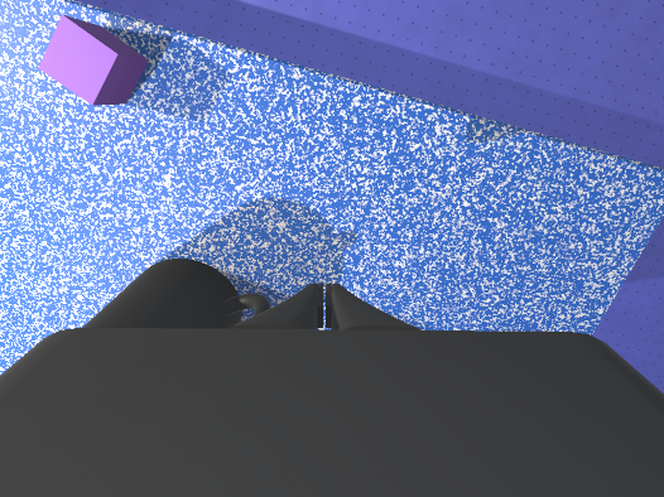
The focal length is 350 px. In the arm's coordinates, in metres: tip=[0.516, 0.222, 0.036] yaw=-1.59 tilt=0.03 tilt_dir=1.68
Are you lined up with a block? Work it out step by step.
Block: pixel (92, 62)
Where the gripper would land: (328, 215)
Error right in the image ≈ -0.123 m
Error up in the image ≈ 0.092 m
Image right, in the arm's axes = (cos(yaw), sin(yaw)) = (cos(-1.59), sin(-1.59)) = (-0.019, -1.000)
Image up, in the arm's axes = (-sin(yaw), cos(yaw)) = (1.000, -0.019)
Move = error right × image right + error up × image up = -0.123 × (-0.019, -1.000) + 0.092 × (1.000, -0.019) = (0.094, 0.121) m
Target = tip + move = (0.516, 0.222) + (0.094, 0.121) = (0.610, 0.343) m
Distance to move = √(0.094² + 0.121²) = 0.153 m
Lined up (within 0.02 m)? 0.153 ≥ 0.02, so no
